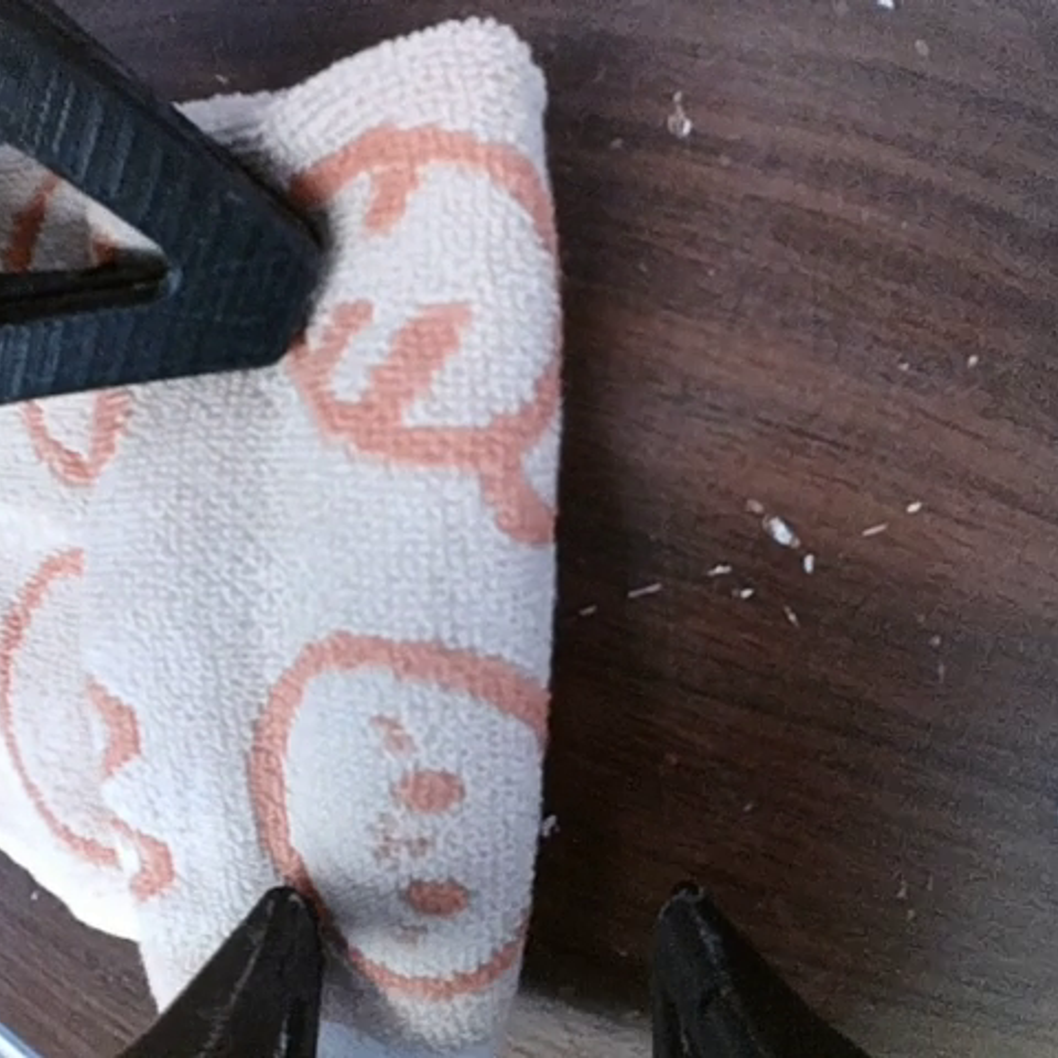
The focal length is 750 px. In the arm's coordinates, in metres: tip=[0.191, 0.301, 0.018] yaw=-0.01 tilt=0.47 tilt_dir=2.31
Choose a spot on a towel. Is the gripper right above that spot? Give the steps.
Towel: at (201, 640)
Spot straight below the gripper: (481, 924)
Gap right in the image ≈ -0.029 m
Gap up in the image ≈ 0.042 m
Image right, in the arm's axes = (cos(yaw), sin(yaw)) = (cos(-0.01), sin(-0.01)) = (1.000, -0.010)
Image up, in the arm's axes = (-sin(yaw), cos(yaw)) = (0.010, 1.000)
Move = gap right × image right + gap up × image up = -0.029 × (1.000, -0.010) + 0.042 × (0.010, 1.000) = (-0.029, 0.042) m
Target = tip + move = (0.191, 0.301) + (-0.029, 0.042) = (0.162, 0.343) m
Distance to move = √((-0.029)² + 0.042²) = 0.051 m
Lined up (within 0.02 m)? 0.051 ≥ 0.02, so no
